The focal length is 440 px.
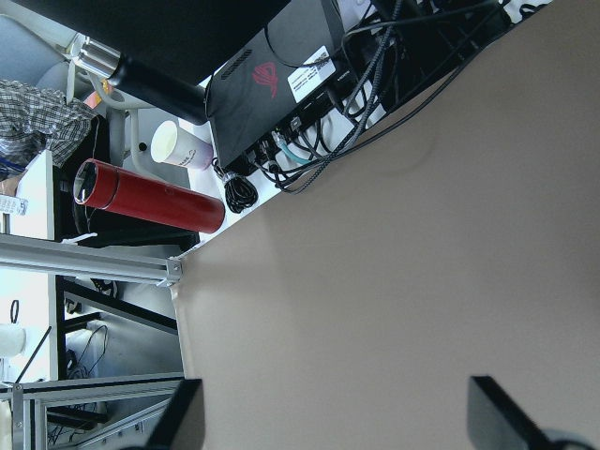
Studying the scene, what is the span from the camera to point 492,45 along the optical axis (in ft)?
1.468

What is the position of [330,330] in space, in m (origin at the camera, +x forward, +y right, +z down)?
(0.516, 0.036, 0.122)

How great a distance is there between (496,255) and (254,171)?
1.409 ft

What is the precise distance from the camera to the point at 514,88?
426 mm

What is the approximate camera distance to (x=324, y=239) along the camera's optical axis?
542 mm

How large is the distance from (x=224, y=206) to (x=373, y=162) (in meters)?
0.349

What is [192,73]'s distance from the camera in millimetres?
590

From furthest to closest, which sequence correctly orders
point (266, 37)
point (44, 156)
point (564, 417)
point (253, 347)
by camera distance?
point (44, 156), point (266, 37), point (253, 347), point (564, 417)

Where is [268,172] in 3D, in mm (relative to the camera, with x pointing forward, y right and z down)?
(641, -47, -82)

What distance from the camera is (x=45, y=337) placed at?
1243 mm

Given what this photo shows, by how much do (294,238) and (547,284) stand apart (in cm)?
29.7

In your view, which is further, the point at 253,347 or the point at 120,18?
the point at 253,347

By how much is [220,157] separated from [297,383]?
1.227ft

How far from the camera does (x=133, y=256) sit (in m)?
0.667

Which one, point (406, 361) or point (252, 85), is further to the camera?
point (252, 85)

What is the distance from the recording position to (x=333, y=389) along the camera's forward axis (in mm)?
501

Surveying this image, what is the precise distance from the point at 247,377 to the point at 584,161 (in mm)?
461

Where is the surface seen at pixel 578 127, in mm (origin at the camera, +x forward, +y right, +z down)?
(385, 247, -88)

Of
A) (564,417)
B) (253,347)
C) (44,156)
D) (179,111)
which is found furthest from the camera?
(44,156)

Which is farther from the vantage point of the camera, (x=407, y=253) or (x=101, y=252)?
(x=101, y=252)

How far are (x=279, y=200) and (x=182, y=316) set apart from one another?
0.258 metres

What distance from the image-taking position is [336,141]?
0.626 m

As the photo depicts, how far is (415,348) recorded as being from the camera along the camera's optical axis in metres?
0.446
